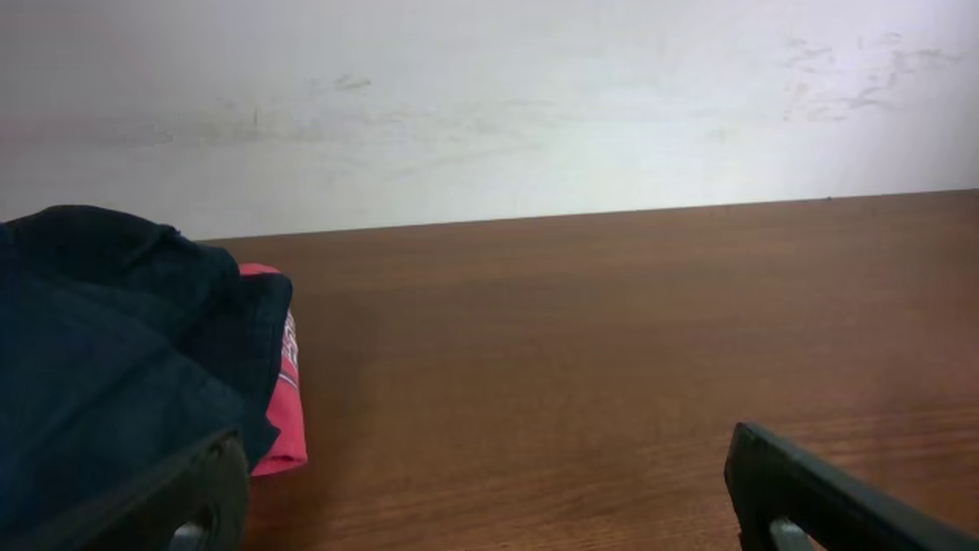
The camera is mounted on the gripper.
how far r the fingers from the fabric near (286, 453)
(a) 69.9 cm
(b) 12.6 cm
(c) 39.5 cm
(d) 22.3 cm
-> d
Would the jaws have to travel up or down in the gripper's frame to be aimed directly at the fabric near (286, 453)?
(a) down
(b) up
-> a
